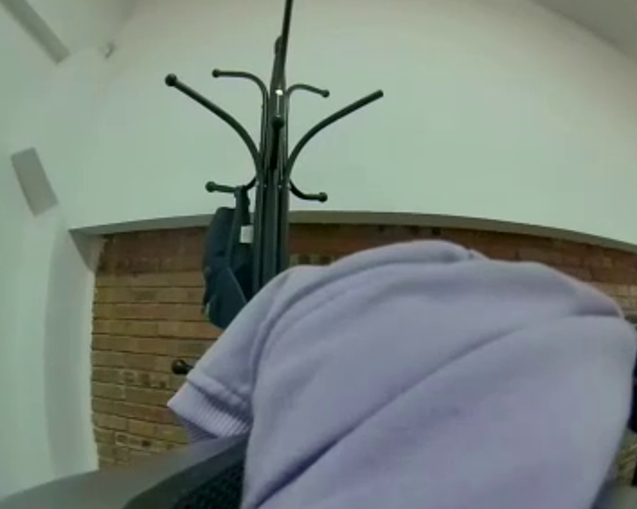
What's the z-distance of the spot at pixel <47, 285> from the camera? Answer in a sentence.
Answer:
The distance from the camera to the spot at pixel <47, 285> comes out to 61.3 cm.
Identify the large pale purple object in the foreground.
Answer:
It is a piece of clothing that looks like a sweatshirt.
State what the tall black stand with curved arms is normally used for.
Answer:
Hanging coats and bags
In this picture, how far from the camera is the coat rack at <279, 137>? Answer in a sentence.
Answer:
The estimated depth of the coat rack at <279, 137> from the camera is 35.9 cm.
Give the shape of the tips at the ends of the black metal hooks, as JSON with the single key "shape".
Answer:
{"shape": "round"}
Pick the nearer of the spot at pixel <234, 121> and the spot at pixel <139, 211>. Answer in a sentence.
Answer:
Between the spot at pixel <234, 121> and the spot at pixel <139, 211>, the one more in the foreground is the spot at pixel <234, 121>.
